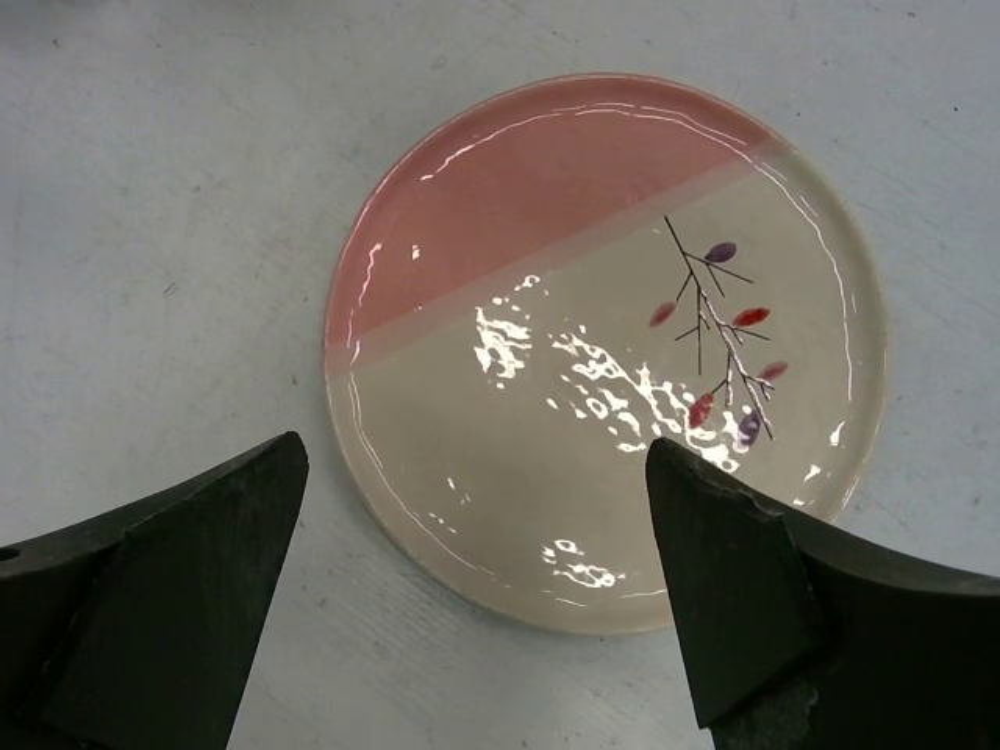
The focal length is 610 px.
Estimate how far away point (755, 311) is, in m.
0.233
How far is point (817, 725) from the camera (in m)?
0.073
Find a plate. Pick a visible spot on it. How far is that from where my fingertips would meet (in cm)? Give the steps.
Where the fingertips would meet: pixel (474, 452), depth ≈ 14.9 cm
Plate: pixel (602, 266), depth ≈ 23.6 cm
Ahead = object depth - fingertip depth = 23.6 - 14.9 = 8.7 cm
Right of the fingertips ≈ 4.6 cm
Down from the fingertips ≈ -6.2 cm
Straight-line distance = sqrt(ahead^2 + right^2 + down^2) = sqrt(8.7^2 + 4.6^2 + (-6.2)^2) = 11.6 cm
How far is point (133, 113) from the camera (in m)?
0.265
